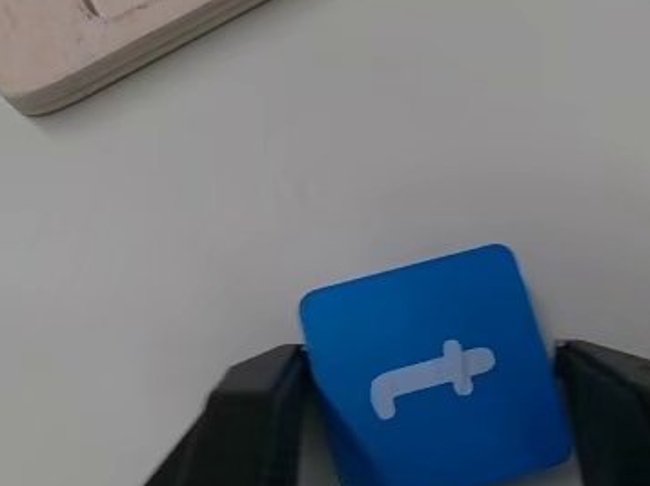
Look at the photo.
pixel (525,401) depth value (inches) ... 3.8
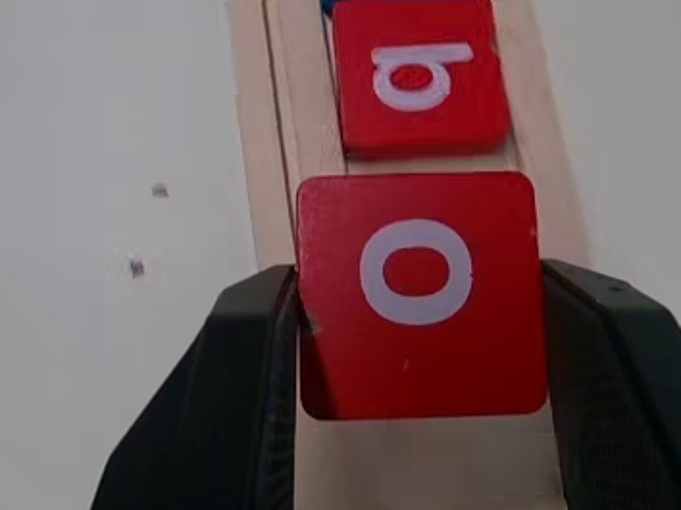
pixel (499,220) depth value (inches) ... 3.9
